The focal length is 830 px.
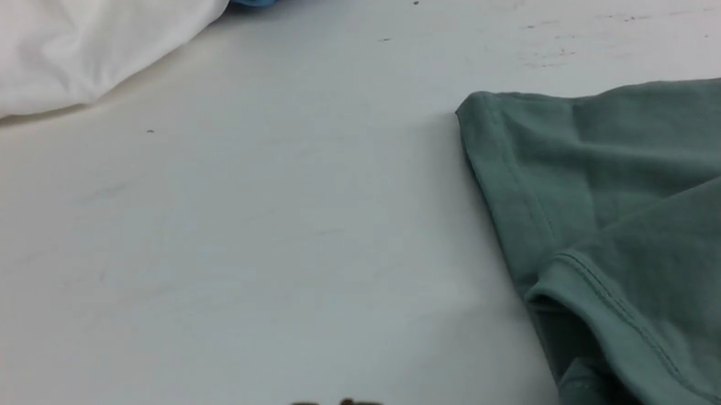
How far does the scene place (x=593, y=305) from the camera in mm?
255

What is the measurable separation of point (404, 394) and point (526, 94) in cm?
18.1

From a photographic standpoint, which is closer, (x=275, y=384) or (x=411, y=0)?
(x=275, y=384)

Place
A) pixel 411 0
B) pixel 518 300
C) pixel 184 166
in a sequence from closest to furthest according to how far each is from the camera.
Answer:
pixel 518 300
pixel 184 166
pixel 411 0

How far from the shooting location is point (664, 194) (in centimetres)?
33.6

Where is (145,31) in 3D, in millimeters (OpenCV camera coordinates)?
(-114, -90, 441)

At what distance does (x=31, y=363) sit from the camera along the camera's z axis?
28.7 cm

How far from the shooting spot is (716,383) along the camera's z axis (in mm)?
246

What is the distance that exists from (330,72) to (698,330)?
0.239m

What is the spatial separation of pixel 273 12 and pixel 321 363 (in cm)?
27.4

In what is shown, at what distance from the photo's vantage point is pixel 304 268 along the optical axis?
0.321m

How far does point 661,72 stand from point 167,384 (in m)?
0.287

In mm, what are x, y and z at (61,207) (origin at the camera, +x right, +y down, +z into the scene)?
(-130, 2, 357)

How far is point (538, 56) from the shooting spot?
1.445ft

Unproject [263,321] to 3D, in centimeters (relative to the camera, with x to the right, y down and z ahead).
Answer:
(-3.5, 4.3, 29.9)

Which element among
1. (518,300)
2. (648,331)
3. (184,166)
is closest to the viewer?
(648,331)

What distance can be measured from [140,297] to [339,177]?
10.4cm

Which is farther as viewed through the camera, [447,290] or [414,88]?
[414,88]

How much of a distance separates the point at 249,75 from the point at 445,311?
7.76 inches

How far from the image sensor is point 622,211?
1.081ft

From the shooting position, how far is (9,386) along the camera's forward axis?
0.279m

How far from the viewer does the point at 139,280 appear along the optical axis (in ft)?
1.045

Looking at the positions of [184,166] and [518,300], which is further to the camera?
[184,166]
